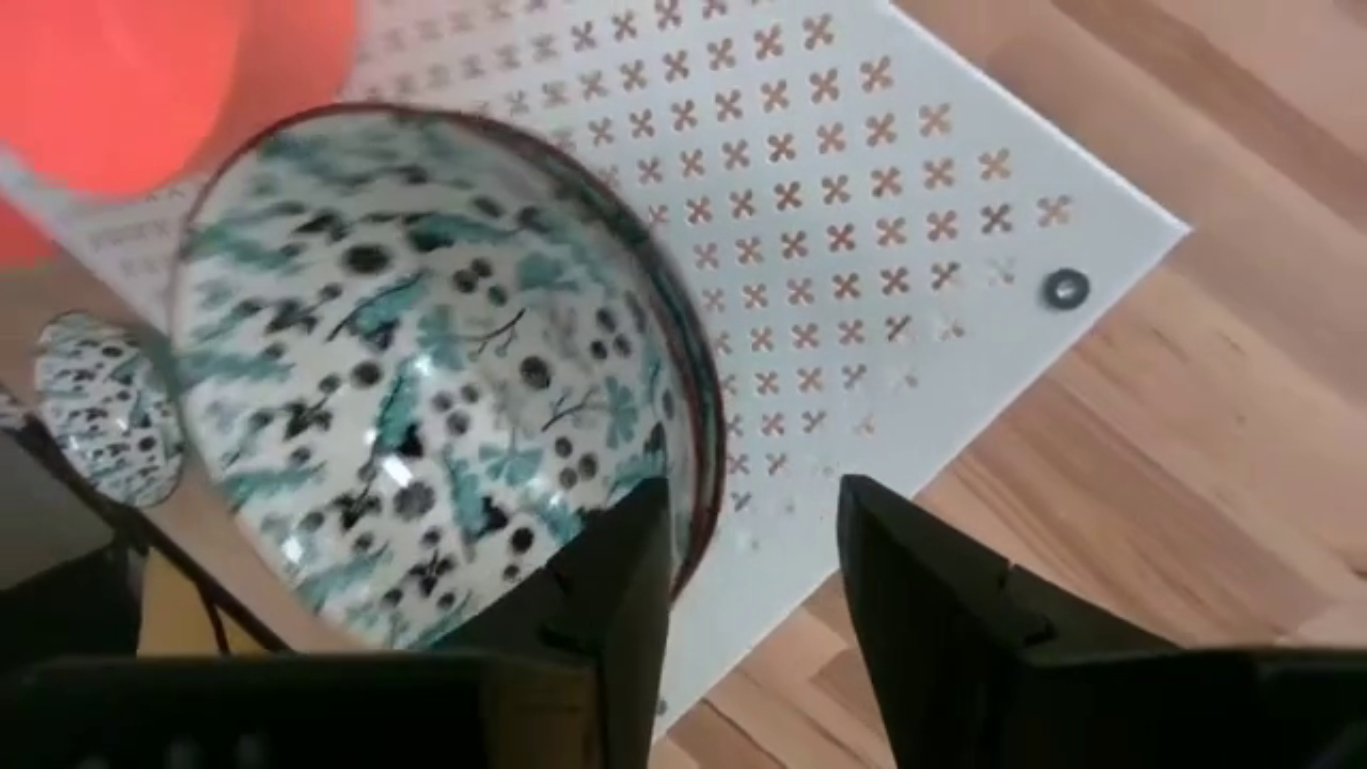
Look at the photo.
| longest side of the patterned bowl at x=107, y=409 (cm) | 12 |
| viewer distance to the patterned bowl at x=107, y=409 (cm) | 45 |
